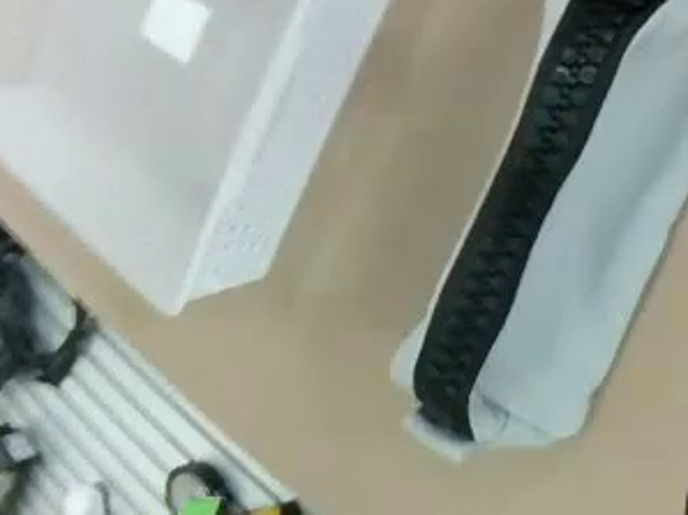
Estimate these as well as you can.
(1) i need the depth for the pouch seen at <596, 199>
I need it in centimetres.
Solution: It's about 34.4 cm away.
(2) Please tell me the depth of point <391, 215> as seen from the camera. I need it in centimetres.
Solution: That's 41.8 cm.
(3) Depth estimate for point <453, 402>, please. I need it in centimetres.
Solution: It's about 31.2 cm away.
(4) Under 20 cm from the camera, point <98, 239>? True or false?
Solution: False.
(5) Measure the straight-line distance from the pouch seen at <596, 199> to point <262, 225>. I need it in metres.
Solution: My estimate is 0.173 m.
